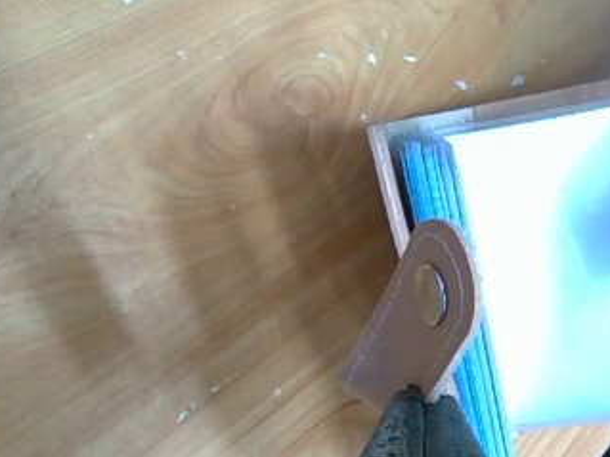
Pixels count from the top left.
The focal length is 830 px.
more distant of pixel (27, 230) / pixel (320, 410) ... pixel (320, 410)
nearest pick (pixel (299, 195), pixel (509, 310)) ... pixel (509, 310)
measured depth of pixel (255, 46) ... 20.7 centimeters
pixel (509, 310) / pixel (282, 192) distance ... 6.4 centimeters
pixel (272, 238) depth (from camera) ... 20.7 centimeters
